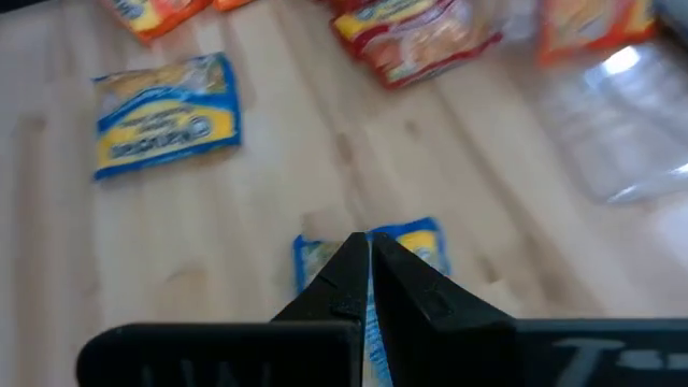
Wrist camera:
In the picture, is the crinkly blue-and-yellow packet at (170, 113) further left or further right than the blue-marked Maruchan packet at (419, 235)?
left
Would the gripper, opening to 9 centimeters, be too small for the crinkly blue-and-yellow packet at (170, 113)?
yes
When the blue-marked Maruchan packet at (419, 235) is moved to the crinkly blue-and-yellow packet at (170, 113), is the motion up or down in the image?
up
